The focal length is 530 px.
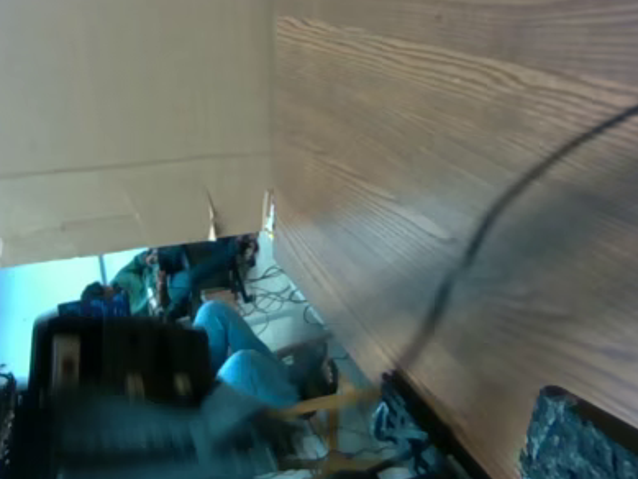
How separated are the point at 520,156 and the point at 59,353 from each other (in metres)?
0.351

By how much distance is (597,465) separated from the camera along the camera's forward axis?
0.266 feet

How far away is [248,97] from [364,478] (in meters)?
0.576

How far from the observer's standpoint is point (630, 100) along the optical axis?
333 mm

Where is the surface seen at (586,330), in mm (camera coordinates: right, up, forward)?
(186, -63, 393)

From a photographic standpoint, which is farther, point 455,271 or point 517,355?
point 455,271

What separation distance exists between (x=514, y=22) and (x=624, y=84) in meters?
0.100

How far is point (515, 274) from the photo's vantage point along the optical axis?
0.444 m

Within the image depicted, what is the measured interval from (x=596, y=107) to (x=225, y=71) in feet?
1.880

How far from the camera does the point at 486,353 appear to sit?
1.612 feet

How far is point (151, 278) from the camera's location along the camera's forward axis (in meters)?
3.401

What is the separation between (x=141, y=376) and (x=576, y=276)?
1.020 feet

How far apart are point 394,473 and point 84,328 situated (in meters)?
0.415

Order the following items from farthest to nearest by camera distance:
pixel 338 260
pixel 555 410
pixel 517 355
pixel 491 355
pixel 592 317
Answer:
pixel 338 260, pixel 491 355, pixel 517 355, pixel 592 317, pixel 555 410

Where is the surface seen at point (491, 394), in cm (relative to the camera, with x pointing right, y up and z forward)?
(15.3, -13.8, 49.7)

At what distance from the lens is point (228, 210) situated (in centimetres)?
89.7

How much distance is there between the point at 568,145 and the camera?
1.239 ft

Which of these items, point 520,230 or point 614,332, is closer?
point 614,332

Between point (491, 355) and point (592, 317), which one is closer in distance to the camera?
point (592, 317)

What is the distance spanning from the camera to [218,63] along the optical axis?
30.97 inches

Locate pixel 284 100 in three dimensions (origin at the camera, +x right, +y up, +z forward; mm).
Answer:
(-54, 214, 811)

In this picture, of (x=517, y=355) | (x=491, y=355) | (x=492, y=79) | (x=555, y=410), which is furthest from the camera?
(x=491, y=355)

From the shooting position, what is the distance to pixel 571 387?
41.4 cm
